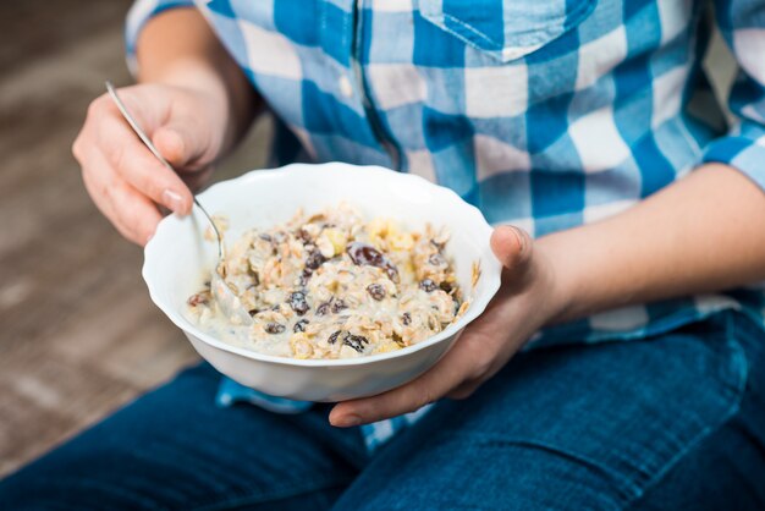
- physical length of the white bowl: 17.1 centimeters
- the raisin @ (x=372, y=258) max extent: 2.8 centimeters
- sensor-to-metal spoon distance: 66.4 centimeters
